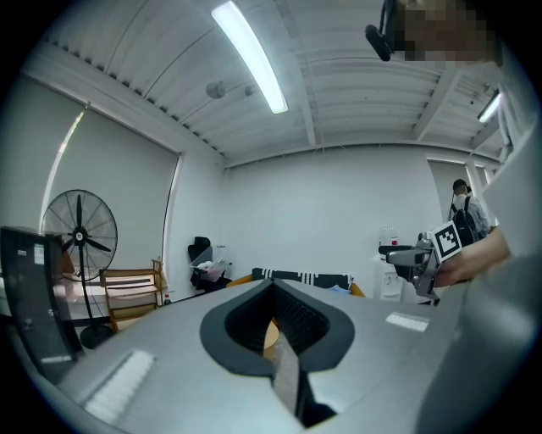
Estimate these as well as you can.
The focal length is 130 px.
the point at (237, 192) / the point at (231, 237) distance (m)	0.92
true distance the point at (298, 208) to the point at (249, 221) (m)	0.93
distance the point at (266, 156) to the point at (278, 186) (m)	0.63
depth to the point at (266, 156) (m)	2.27
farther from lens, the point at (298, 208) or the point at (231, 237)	point at (231, 237)
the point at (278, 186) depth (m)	2.25
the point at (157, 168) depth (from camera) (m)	1.53
